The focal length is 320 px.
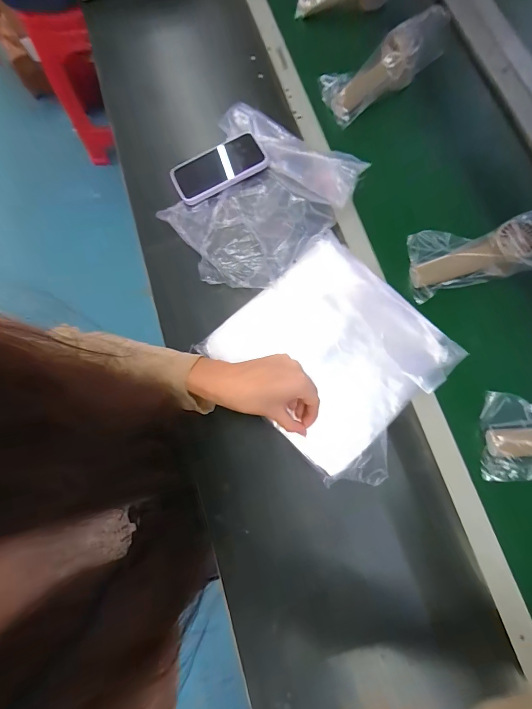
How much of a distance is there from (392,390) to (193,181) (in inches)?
18.53

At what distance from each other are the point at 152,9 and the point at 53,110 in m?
1.115

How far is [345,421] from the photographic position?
16.39 inches

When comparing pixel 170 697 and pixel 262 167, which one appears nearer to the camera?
pixel 170 697

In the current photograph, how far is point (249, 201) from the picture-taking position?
0.518 m

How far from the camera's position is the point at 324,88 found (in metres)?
0.565

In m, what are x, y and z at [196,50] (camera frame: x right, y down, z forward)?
(-0.132, -0.599, 0.677)

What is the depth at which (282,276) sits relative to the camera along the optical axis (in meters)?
0.465

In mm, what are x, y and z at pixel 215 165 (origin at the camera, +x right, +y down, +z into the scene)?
(-80, -311, 559)

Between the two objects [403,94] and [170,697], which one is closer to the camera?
[170,697]

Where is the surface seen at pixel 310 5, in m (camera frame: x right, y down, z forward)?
(0.083, -0.607, 0.588)

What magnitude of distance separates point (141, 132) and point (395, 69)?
71.1 cm

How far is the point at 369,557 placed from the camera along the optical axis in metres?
0.431

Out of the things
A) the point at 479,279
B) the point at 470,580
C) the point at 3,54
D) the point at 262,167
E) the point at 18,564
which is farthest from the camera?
the point at 3,54

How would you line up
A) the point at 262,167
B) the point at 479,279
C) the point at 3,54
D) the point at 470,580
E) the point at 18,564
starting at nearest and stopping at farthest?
the point at 18,564 → the point at 470,580 → the point at 479,279 → the point at 262,167 → the point at 3,54

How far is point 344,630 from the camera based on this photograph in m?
0.386

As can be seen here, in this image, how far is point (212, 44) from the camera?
0.677 meters

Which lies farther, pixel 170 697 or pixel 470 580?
pixel 470 580

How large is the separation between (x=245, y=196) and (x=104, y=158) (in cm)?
129.8

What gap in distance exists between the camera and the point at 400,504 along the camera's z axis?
0.437 m

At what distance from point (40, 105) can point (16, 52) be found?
0.587ft

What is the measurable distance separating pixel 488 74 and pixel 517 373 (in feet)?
1.580

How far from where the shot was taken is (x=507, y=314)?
45.0 centimetres
